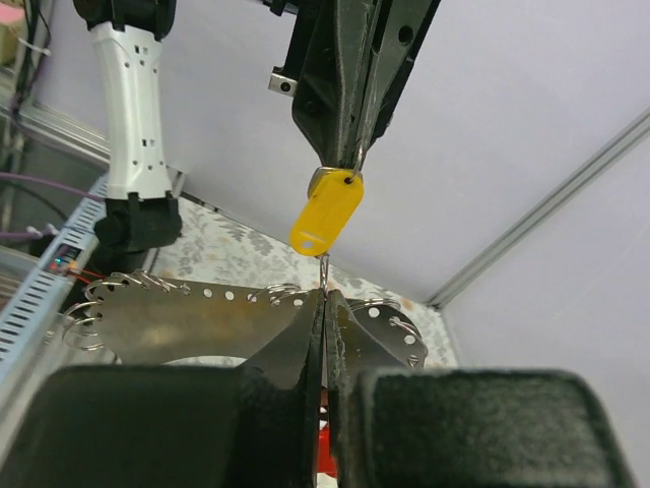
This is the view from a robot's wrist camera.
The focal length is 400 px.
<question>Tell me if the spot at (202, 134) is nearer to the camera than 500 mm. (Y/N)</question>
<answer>N.</answer>
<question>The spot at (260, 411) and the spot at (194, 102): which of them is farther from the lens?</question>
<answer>The spot at (194, 102).</answer>
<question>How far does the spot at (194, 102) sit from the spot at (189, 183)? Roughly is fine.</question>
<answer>177 mm.</answer>
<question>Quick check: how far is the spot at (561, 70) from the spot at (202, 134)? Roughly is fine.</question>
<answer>688 mm.</answer>
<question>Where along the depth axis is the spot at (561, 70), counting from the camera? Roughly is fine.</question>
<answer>733 mm.</answer>
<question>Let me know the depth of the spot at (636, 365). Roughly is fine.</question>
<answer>658 mm.</answer>
